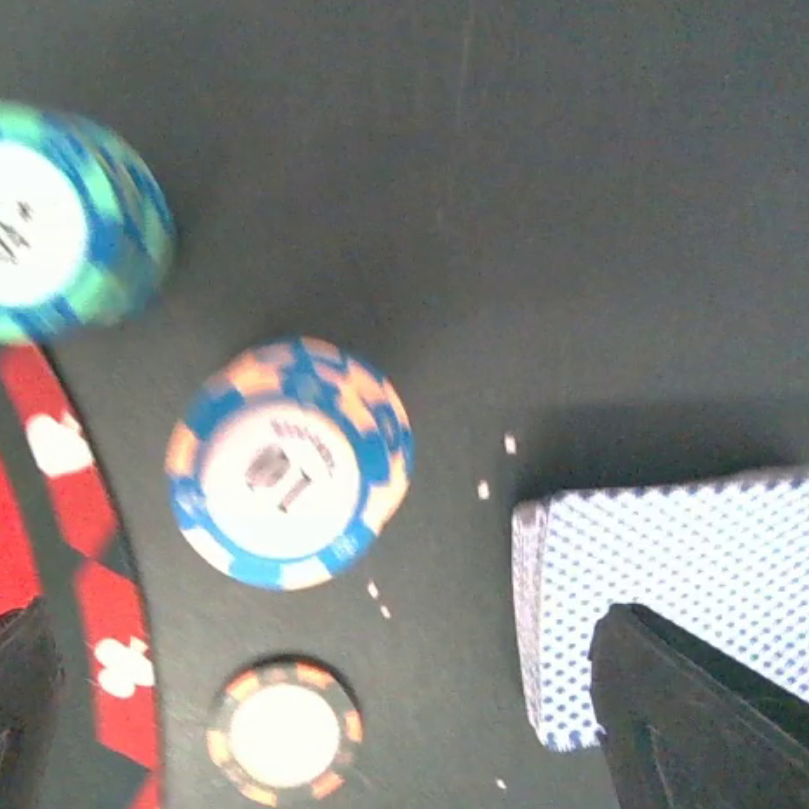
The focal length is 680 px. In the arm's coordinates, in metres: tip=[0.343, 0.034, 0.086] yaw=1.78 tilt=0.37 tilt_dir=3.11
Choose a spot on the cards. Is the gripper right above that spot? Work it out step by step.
Cards: at (703, 569)
Spot straight below the gripper: (308, 574)
Error right in the image: about 0.095 m
Error up in the image: about -0.011 m
Image right, in the arm's axes = (cos(yaw), sin(yaw)) = (cos(1.78), sin(1.78)) = (-0.208, 0.978)
Image up, in the arm's axes = (-sin(yaw), cos(yaw)) = (-0.978, -0.208)
Move = error right * image right + error up * image up = 0.095 * (-0.208, 0.978) + (-0.011) * (-0.978, -0.208) = (-0.009, 0.095) m
New position = tip + move = (0.343, 0.034) + (-0.009, 0.095) = (0.334, 0.129) m
Length of the move = sqrt((-0.009)^2 + 0.095^2) = 0.095 m
Lined up (within 0.02 m)? 0.095 >= 0.02, so no
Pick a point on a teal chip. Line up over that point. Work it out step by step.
Teal chip: at (26, 221)
Spot straight below the gripper: (308, 574)
Error right in the image: about -0.050 m
Error up in the image: about 0.064 m
Image right, in the arm's axes = (cos(yaw), sin(yaw)) = (cos(1.78), sin(1.78)) = (-0.208, 0.978)
Image up, in the arm's axes = (-sin(yaw), cos(yaw)) = (-0.978, -0.208)
Move = error right * image right + error up * image up = -0.050 * (-0.208, 0.978) + 0.064 * (-0.978, -0.208) = (-0.052, -0.062) m
New position = tip + move = (0.343, 0.034) + (-0.052, -0.062) = (0.291, -0.028) m
Length of the move = sqrt((-0.052)^2 + (-0.062)^2) = 0.081 m
Lined up already (within 0.02 m)? 0.081 >= 0.02, so no
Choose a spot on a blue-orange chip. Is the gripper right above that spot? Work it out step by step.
Blue-orange chip: at (289, 484)
Spot straight below the gripper: (308, 574)
Error right in the image: about -0.004 m
Error up in the image: about 0.017 m
Image right, in the arm's axes = (cos(yaw), sin(yaw)) = (cos(1.78), sin(1.78)) = (-0.208, 0.978)
Image up, in the arm's axes = (-sin(yaw), cos(yaw)) = (-0.978, -0.208)
Move = error right * image right + error up * image up = -0.004 * (-0.208, 0.978) + 0.017 * (-0.978, -0.208) = (-0.016, -0.007) m
New position = tip + move = (0.343, 0.034) + (-0.016, -0.007) = (0.327, 0.027) m
Length of the move = sqrt((-0.016)^2 + (-0.007)^2) = 0.017 m
Lined up (within 0.02 m)? 0.017 < 0.02, so yes
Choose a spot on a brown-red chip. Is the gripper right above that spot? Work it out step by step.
Brown-red chip: at (286, 733)
Spot straight below the gripper: (308, 574)
Error right in the image: about -0.002 m
Error up in the image: about -0.060 m
Image right, in the arm's axes = (cos(yaw), sin(yaw)) = (cos(1.78), sin(1.78)) = (-0.208, 0.978)
Image up, in the arm's axes = (-sin(yaw), cos(yaw)) = (-0.978, -0.208)
Move = error right * image right + error up * image up = -0.002 * (-0.208, 0.978) + (-0.060) * (-0.978, -0.208) = (0.059, 0.011) m
New position = tip + move = (0.343, 0.034) + (0.059, 0.011) = (0.402, 0.045) m
Length of the move = sqrt(0.059^2 + 0.011^2) = 0.060 m
Lined up (within 0.02 m)? 0.060 >= 0.02, so no
